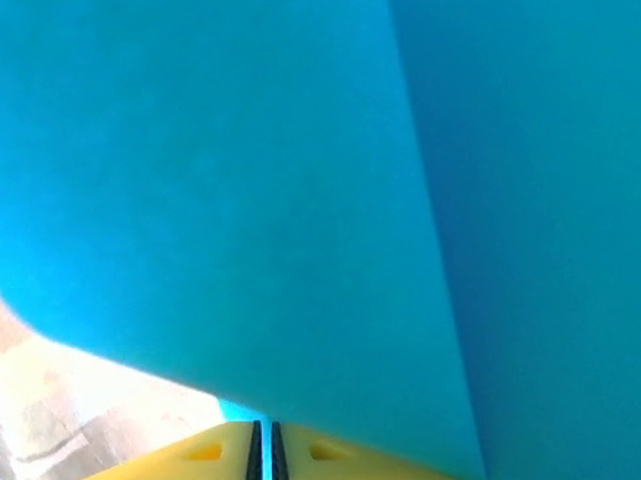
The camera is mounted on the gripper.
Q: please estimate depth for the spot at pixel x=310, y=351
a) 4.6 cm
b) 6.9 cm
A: b) 6.9 cm
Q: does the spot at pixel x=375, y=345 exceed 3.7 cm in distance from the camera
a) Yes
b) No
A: a) Yes
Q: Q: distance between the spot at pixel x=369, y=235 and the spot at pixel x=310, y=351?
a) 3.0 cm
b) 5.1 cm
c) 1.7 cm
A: c) 1.7 cm
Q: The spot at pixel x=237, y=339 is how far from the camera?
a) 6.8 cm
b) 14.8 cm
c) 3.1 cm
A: a) 6.8 cm
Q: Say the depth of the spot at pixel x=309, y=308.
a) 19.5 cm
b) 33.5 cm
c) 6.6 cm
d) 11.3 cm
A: c) 6.6 cm
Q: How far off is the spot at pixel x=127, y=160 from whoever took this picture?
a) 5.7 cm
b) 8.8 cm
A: a) 5.7 cm
